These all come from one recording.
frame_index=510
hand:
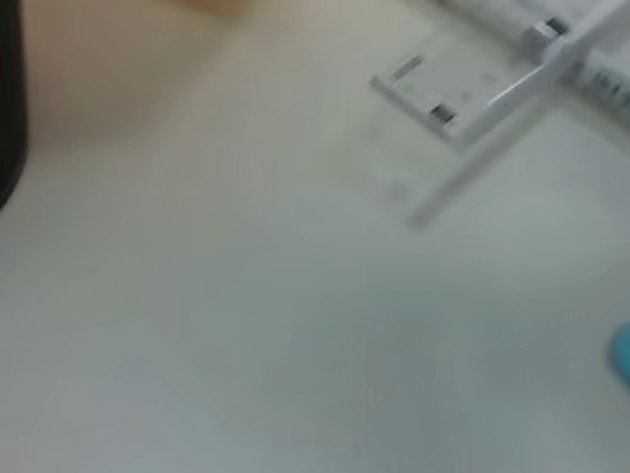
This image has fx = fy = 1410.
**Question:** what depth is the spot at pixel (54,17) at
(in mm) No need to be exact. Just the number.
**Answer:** 368

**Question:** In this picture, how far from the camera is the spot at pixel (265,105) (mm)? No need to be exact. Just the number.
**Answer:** 361

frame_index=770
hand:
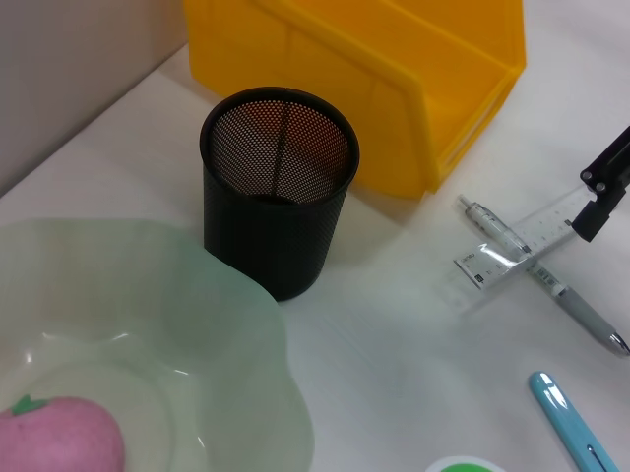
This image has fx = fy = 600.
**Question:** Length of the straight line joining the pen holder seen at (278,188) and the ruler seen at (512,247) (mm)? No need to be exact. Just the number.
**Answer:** 166

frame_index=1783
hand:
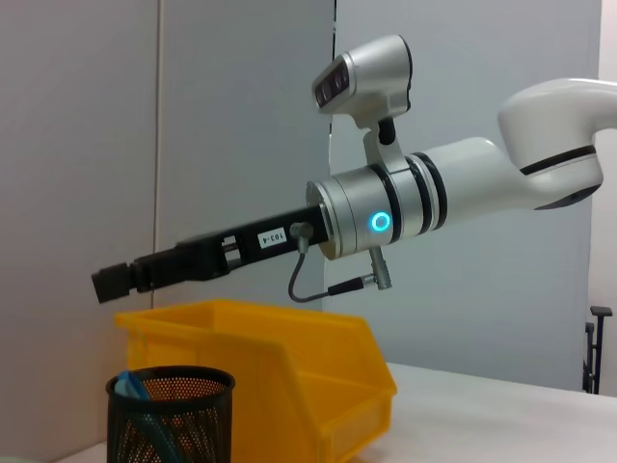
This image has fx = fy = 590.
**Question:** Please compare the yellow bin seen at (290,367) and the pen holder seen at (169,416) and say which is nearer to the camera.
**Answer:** pen holder

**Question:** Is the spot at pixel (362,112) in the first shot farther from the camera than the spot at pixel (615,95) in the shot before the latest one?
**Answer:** No.

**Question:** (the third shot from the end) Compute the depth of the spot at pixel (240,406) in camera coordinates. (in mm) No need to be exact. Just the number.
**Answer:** 313

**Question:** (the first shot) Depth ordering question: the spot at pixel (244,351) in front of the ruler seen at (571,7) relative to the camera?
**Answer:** Yes.

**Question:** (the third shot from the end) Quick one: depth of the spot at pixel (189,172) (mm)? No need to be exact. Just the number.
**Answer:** 346

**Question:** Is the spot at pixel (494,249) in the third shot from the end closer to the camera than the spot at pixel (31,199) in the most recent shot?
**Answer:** Yes.

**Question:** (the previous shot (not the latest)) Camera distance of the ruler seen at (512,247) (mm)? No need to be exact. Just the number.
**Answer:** 414

